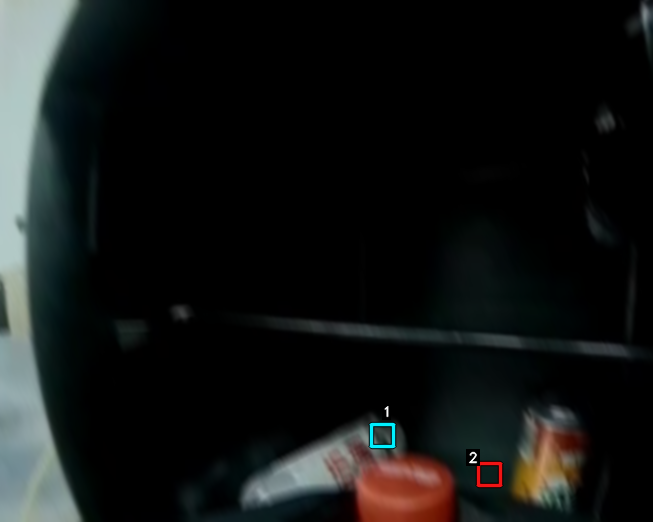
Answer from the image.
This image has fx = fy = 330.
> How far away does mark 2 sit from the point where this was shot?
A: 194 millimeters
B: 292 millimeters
B
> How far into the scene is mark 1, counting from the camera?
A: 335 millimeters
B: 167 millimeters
A
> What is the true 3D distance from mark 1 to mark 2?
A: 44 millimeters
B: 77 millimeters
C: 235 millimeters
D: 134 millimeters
D
